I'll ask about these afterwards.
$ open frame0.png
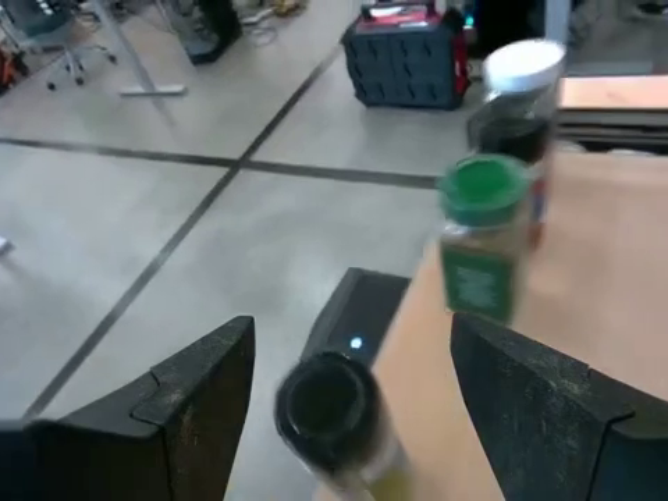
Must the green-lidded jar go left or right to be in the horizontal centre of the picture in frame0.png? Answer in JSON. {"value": "left"}
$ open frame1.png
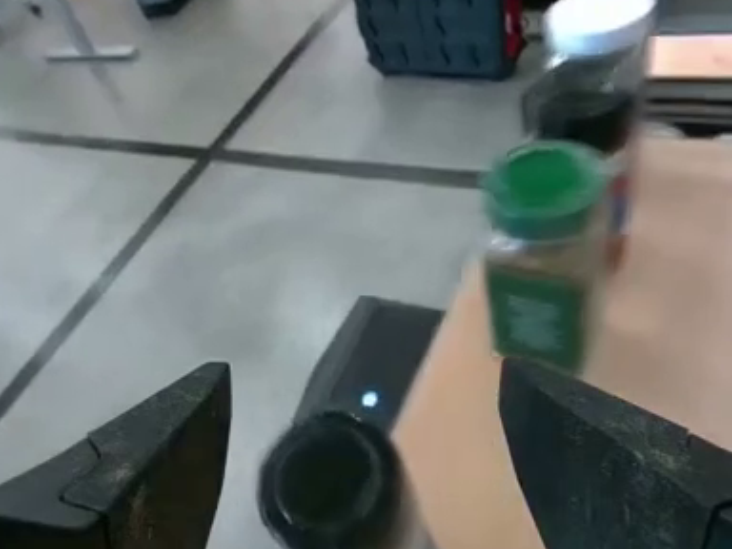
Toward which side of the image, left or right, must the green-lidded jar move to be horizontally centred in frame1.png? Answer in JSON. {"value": "left"}
